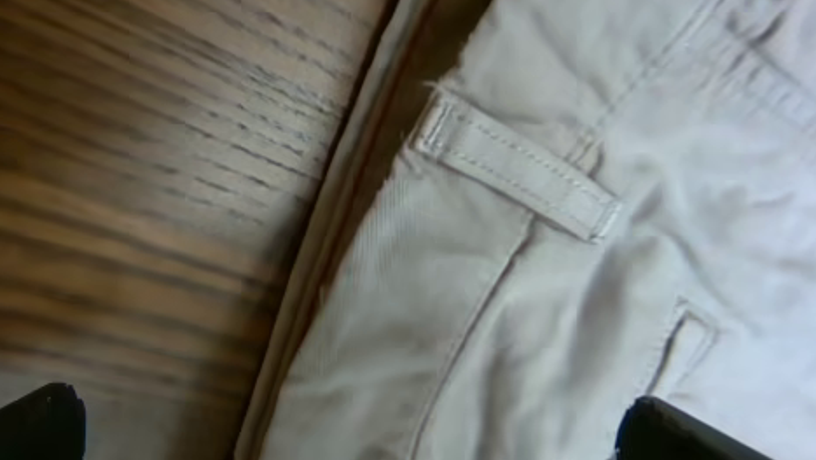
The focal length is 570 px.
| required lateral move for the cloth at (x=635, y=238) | right |
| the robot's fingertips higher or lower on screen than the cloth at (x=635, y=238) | lower |
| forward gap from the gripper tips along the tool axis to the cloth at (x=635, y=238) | 6 cm |
